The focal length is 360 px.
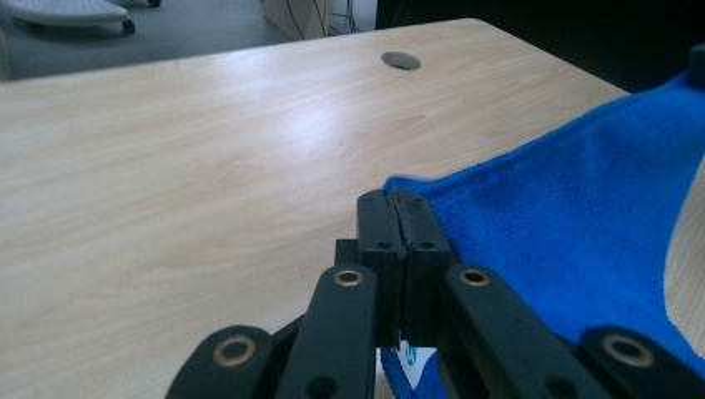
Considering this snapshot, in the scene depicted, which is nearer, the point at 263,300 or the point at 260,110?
the point at 263,300

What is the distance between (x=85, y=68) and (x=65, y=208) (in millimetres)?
1492

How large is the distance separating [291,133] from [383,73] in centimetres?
15.8

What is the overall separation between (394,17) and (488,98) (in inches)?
49.30

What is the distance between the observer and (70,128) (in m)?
0.267

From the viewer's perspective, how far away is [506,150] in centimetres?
33.5

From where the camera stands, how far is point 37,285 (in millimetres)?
183

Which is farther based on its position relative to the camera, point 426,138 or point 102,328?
point 426,138

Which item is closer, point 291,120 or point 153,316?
point 153,316

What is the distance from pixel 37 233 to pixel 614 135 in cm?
32.9

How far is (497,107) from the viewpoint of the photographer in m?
0.391

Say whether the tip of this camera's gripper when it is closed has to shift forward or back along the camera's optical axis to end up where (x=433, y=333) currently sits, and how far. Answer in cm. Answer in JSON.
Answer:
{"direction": "back", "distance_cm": 3.0}

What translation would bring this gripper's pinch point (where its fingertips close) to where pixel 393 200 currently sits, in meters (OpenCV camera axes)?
(0.004, -0.007, 0.005)

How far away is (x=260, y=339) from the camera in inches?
2.36

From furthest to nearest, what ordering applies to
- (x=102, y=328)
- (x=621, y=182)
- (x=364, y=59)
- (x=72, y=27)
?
(x=72, y=27) → (x=364, y=59) → (x=621, y=182) → (x=102, y=328)

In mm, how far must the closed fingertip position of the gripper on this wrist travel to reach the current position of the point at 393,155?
195

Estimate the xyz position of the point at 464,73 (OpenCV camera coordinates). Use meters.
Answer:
(0.136, -0.153, 0.437)

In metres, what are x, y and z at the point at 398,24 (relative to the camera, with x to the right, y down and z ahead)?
(0.186, -0.726, 1.487)

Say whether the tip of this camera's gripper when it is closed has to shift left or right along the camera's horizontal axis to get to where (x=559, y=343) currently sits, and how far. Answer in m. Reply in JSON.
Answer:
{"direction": "right", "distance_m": 0.021}

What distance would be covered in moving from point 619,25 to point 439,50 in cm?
77.7

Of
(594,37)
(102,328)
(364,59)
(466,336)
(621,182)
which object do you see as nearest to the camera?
(466,336)

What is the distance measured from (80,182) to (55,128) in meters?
0.066

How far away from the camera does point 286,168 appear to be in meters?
0.272

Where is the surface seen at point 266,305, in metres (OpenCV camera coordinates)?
(-0.046, 0.057, 0.194)

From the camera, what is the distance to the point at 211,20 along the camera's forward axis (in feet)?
5.878

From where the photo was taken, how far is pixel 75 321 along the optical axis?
17.3 cm

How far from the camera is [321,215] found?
0.801ft
